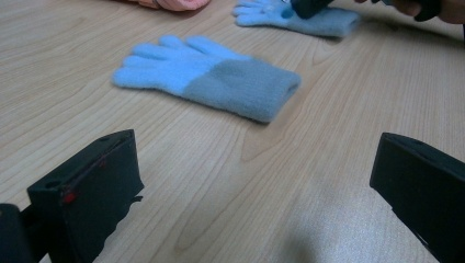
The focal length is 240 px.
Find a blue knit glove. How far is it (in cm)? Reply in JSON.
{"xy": [191, 68], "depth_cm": 17.8}
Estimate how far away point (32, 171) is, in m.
0.127
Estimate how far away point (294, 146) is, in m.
0.153
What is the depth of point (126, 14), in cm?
25.5
